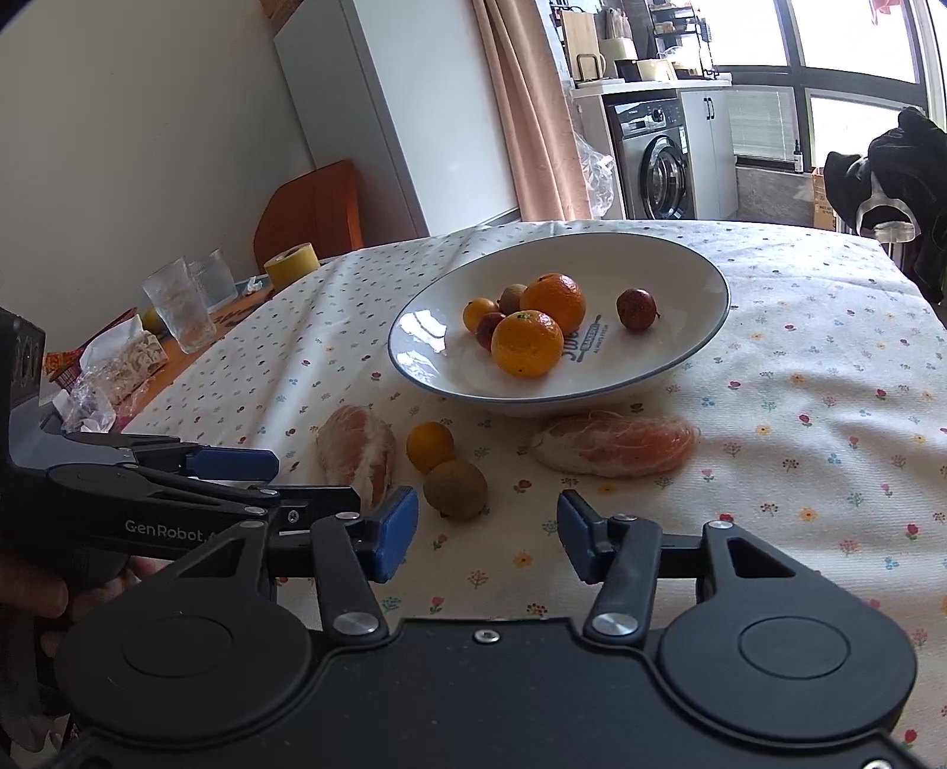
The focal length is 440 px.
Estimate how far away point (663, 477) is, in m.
0.176
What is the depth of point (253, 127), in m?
1.092
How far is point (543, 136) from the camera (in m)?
1.099
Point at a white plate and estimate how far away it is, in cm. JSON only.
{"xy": [606, 361], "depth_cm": 24.4}
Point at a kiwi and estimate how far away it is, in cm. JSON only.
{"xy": [455, 487], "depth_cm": 18.2}
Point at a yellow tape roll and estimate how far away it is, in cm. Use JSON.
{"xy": [290, 265], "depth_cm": 57.3}
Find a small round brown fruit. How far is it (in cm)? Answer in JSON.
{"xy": [636, 305], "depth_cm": 25.0}
